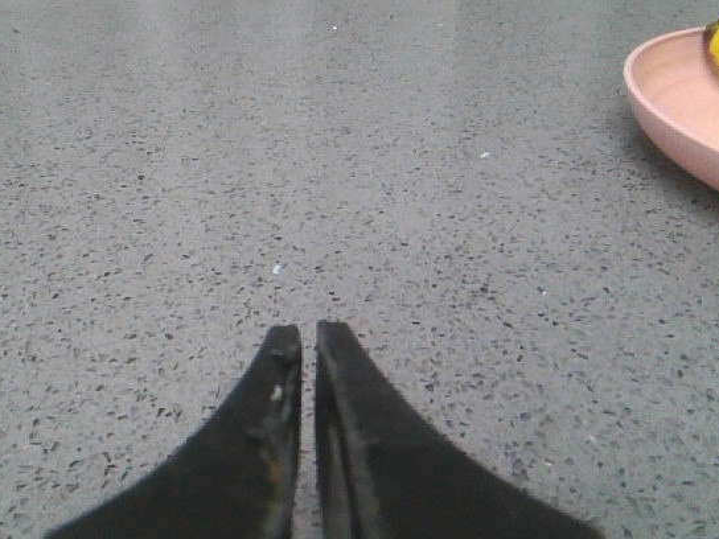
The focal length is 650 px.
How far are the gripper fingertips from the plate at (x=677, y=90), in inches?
The fingertips are 11.5 in from the plate at (x=677, y=90).
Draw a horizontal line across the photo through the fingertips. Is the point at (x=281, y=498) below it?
Yes.
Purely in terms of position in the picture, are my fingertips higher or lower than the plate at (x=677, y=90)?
The fingertips are lower in the picture.
